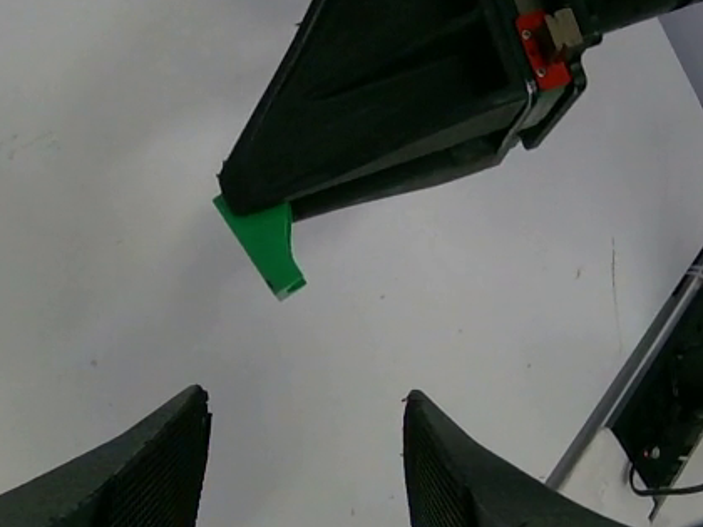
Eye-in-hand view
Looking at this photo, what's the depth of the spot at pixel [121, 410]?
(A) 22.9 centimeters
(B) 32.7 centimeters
B
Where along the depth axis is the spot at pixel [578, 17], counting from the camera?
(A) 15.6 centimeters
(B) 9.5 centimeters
A
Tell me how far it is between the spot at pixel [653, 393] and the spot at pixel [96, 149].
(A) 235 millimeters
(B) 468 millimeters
B
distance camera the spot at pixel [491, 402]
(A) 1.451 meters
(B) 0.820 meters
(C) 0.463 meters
C
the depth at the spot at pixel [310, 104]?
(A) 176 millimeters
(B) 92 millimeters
A
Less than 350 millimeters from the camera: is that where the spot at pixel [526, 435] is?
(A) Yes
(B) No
B
